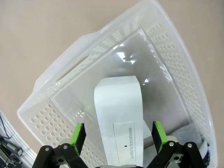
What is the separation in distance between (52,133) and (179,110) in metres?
0.209

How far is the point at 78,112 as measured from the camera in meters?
0.211

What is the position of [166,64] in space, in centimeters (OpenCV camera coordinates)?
(7.5, -3.1, 16.2)

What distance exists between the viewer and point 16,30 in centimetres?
17.8

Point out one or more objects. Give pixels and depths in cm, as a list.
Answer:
- white alarm clock (119,115): 12.3 cm

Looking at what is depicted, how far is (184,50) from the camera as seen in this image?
98 millimetres

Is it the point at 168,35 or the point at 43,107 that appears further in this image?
the point at 43,107

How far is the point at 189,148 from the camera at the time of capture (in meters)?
0.087

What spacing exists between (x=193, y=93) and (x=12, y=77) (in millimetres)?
318

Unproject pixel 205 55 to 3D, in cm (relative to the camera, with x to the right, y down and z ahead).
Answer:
(15.0, -5.1, 16.0)

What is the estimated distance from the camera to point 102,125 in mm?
128

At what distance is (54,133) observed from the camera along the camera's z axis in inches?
6.85

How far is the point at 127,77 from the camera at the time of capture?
15.7 centimetres

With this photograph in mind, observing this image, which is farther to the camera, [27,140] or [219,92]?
[27,140]

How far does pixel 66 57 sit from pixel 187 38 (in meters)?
0.169

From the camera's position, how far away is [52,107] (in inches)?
7.96

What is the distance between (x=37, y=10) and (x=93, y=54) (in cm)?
15.0

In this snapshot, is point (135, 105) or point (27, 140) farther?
point (27, 140)
